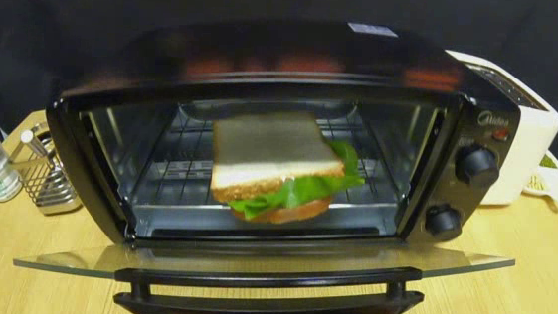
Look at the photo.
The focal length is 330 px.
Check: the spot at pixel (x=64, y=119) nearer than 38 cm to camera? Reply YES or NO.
YES.

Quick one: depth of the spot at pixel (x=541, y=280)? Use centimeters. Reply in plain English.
The spot at pixel (x=541, y=280) sits about 25.0 cm away.

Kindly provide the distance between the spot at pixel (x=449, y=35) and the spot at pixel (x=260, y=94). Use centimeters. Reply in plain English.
~59.3 cm

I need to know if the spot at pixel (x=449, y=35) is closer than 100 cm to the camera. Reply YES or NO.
YES.

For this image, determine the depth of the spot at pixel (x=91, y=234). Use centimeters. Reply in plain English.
I'd say 31.4 cm.

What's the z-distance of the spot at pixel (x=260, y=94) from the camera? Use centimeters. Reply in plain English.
About 18.2 cm.

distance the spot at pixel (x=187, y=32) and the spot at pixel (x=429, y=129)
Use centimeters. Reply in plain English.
My estimate is 23.6 cm.

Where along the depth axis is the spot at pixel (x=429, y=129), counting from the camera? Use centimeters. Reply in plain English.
About 21.4 cm from the camera.

